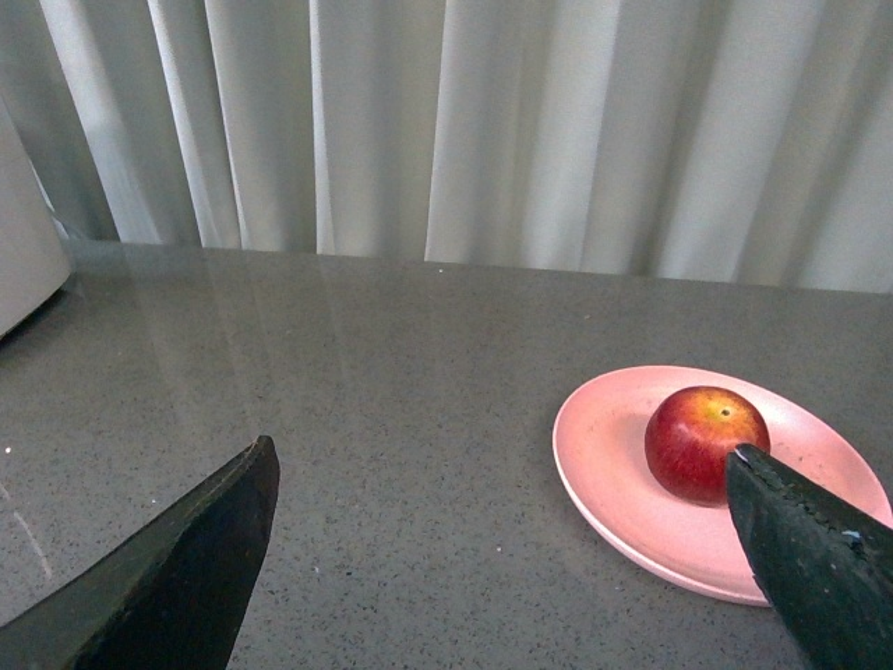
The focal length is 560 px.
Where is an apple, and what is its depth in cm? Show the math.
Location: (702, 422)
Edge pixels: (664, 487), (740, 396)
Apparent size = sqrt((740 - 664)^2 + (487 - 396)^2) = 119 px
Physical size ≈ 8.1 cm
Depth = focal length * physical size / apparent size = 560 * 8.1 / 119 = 38.1 cm
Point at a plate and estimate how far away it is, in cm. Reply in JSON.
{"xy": [593, 415], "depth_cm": 46.6}
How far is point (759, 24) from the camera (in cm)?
55.7
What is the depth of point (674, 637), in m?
0.314
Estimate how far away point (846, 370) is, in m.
0.540
